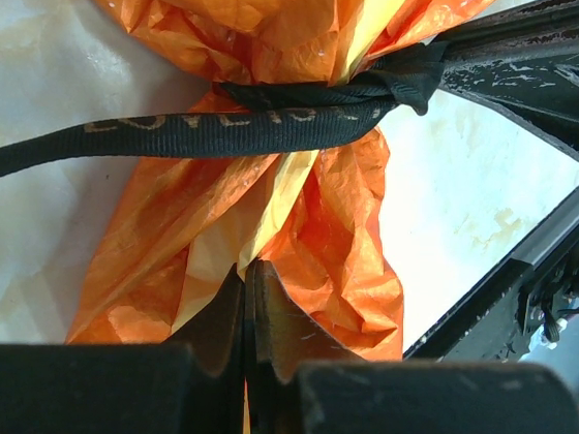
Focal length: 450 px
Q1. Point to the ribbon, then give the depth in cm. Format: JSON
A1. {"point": [117, 142], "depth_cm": 8.5}

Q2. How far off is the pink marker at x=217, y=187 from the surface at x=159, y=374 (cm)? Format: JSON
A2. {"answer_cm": null}

